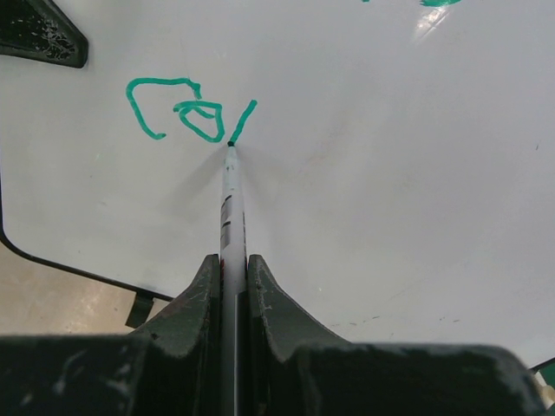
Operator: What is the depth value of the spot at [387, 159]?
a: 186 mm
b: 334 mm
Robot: a: 186 mm
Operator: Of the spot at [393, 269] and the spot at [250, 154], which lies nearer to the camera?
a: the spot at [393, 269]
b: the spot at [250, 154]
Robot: b: the spot at [250, 154]
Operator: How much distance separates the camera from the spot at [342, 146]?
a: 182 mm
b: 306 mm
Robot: a: 182 mm
